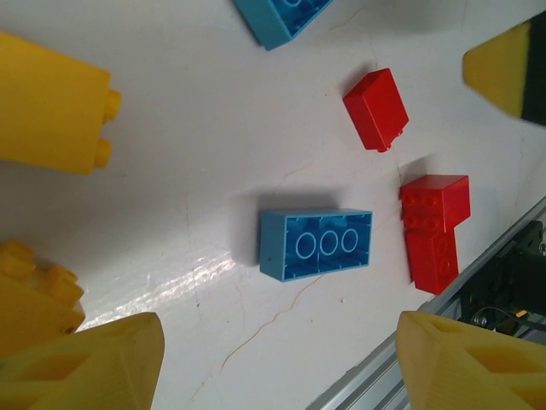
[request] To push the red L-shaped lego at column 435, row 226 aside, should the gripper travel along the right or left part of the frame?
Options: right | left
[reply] right
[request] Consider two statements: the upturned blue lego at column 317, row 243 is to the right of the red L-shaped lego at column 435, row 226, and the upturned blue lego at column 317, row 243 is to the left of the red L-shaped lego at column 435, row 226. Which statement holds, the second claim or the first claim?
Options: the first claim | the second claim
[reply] the second claim
